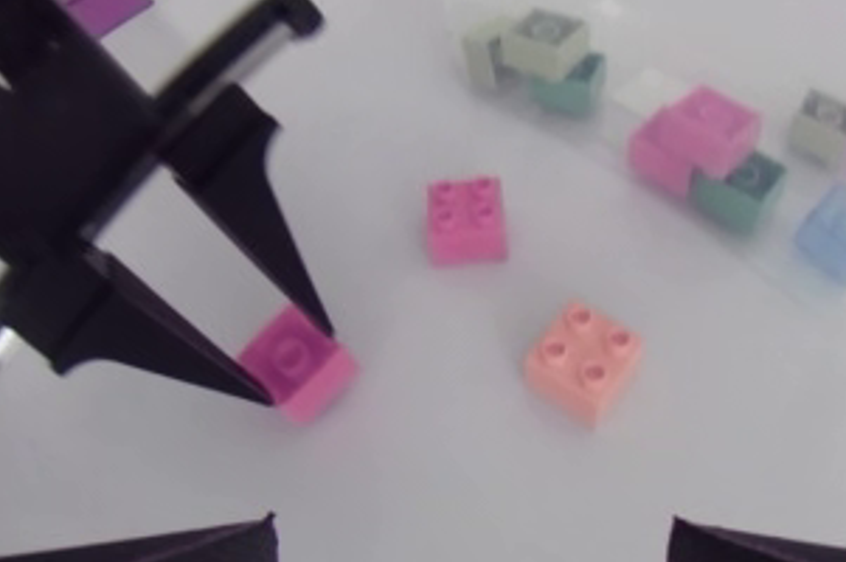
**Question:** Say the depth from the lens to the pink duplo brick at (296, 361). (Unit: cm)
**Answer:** 21.8 cm

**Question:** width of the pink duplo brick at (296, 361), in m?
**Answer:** 0.037 m

